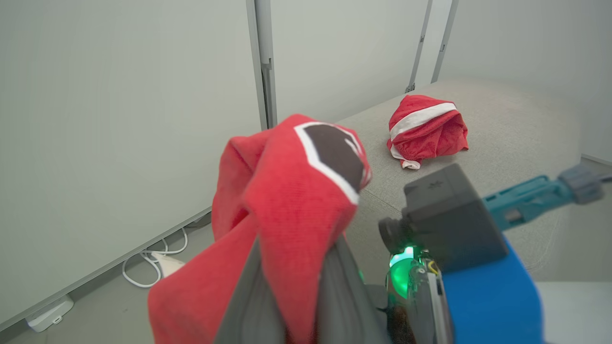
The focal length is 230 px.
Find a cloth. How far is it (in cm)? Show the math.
Position in the image: (428, 129)
Endpoints: (410, 95), (435, 156)
Apparent span = sqrt((435 - 410)**2 + (156 - 95)**2) = 66 px
Real span ~ 13.5 cm
Distance = focal length * real span / apparent span = 230 * 13.5 / 66 = 47.0 cm
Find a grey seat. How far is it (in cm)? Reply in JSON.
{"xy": [523, 125], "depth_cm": 61.5}
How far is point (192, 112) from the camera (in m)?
0.624
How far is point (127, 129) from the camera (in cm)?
53.2
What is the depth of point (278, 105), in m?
0.828
